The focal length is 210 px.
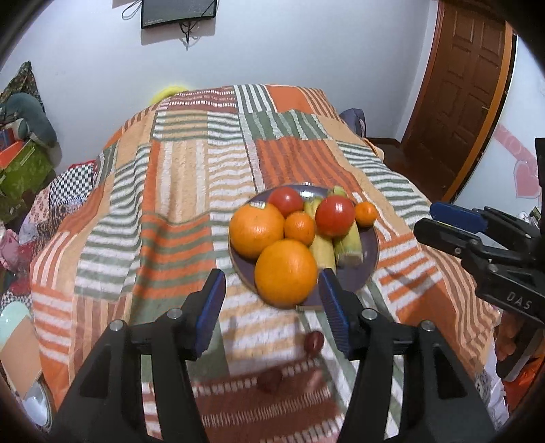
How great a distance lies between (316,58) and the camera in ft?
3.50

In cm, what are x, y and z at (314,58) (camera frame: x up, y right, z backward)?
(106.9, 27.1, -106.2)

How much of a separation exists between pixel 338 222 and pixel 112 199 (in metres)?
0.38

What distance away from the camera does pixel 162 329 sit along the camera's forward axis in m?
0.06

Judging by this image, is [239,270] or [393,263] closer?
[239,270]

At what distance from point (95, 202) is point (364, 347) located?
0.48 meters

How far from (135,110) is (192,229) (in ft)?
3.80

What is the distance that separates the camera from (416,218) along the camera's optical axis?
12.15 inches

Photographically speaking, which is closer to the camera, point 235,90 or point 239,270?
point 239,270

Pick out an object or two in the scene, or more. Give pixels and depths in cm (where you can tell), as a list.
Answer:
- dark purple plate [369,258]: 24.0 cm
- wooden door [456,95]

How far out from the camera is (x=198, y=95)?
455 millimetres

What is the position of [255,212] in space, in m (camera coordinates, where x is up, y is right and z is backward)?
(0.008, -0.020, -0.230)

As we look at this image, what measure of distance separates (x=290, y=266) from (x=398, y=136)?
7.679ft

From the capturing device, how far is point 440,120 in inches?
51.29

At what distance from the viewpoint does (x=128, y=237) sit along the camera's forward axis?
0.835ft

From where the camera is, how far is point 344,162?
422mm

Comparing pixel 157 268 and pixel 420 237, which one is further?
pixel 157 268

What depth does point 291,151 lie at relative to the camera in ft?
1.30
